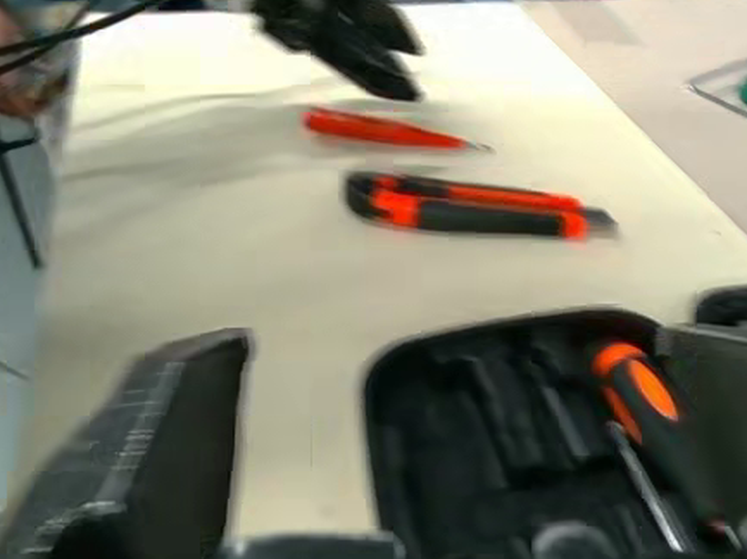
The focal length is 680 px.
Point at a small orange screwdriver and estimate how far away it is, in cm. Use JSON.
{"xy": [323, 121], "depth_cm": 44.8}
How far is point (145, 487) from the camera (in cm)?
6.4
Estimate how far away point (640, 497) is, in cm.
24.1
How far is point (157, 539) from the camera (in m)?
0.07
